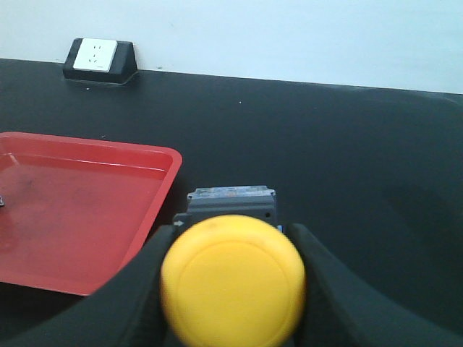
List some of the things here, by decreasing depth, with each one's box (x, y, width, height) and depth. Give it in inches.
black power outlet box: [63, 38, 74, 46]; 32.7 in
red plastic tray: [0, 132, 182, 163]; 19.3 in

